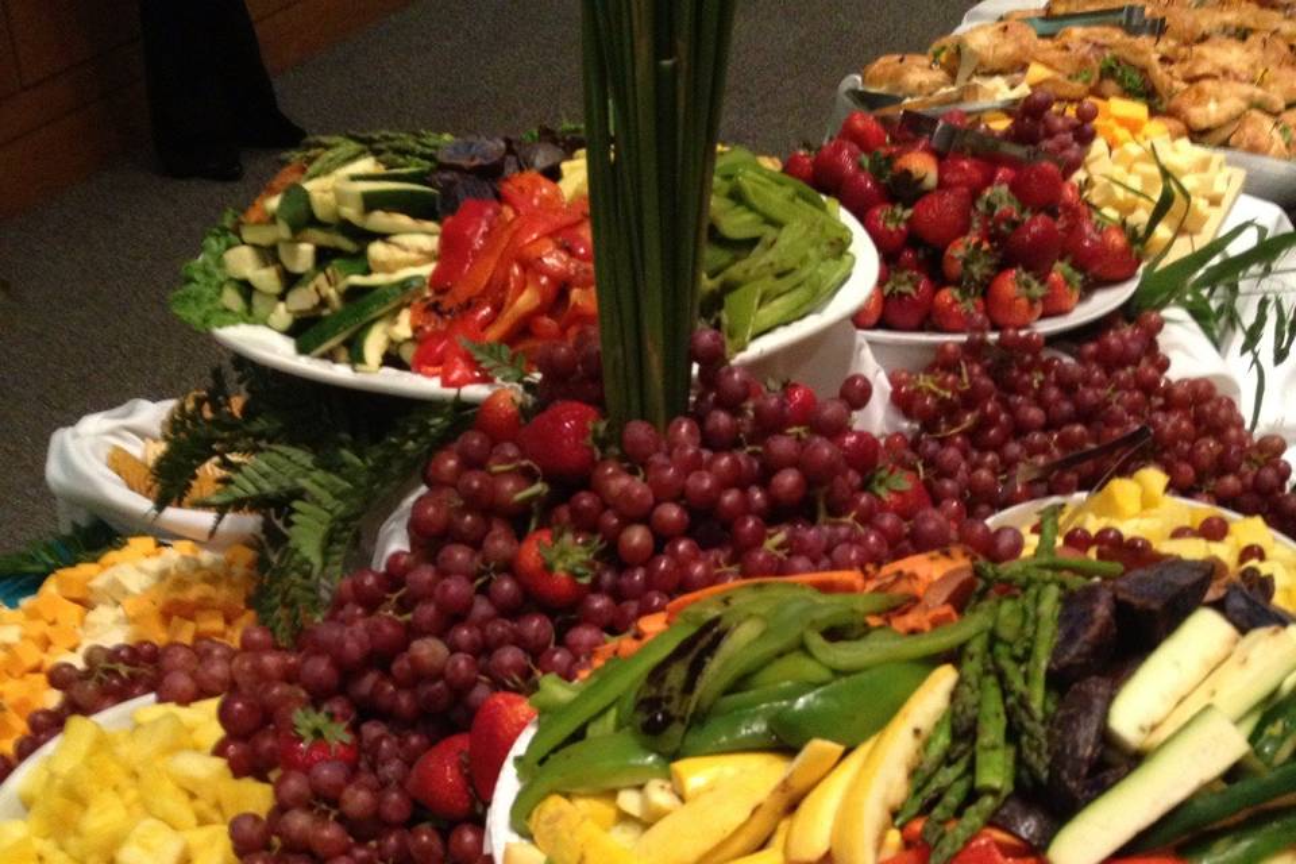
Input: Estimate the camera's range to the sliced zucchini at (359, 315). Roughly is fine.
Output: 4ft.
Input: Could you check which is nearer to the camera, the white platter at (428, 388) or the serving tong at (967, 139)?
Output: The white platter.
